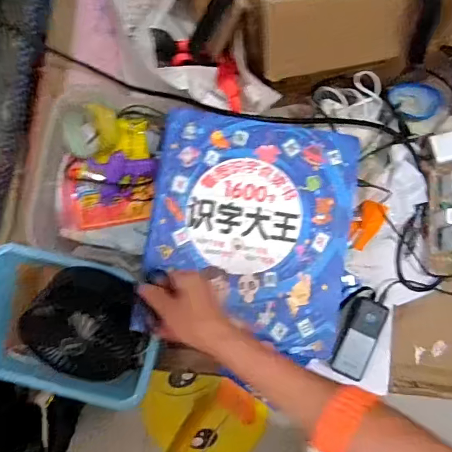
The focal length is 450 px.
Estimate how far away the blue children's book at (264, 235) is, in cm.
62.7
